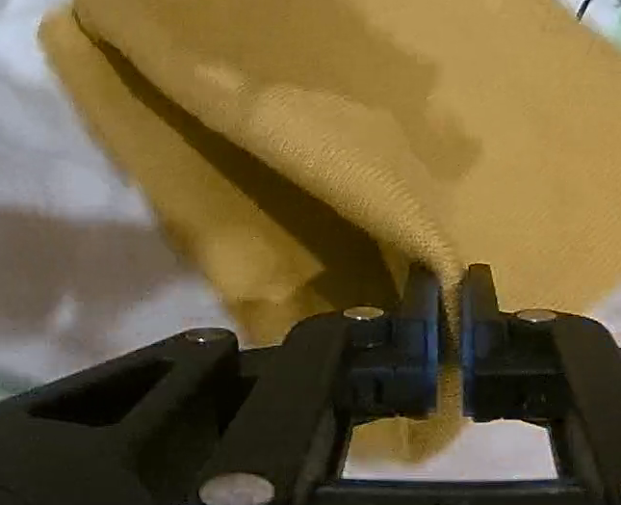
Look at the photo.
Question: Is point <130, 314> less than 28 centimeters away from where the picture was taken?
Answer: Yes

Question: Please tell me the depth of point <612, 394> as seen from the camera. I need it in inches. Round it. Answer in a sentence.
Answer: The estimated depth of point <612, 394> from the camera is 3 inches.

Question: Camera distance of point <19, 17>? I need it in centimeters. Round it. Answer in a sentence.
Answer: Point <19, 17> appears at a camera distance of 24 centimeters.

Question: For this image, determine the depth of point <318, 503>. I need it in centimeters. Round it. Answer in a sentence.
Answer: Looking through the camera, point <318, 503> is about 6 centimeters away.

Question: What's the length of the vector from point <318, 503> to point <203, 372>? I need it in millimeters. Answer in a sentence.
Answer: Point <318, 503> and point <203, 372> are 28 millimeters apart.

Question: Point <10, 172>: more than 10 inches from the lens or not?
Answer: No

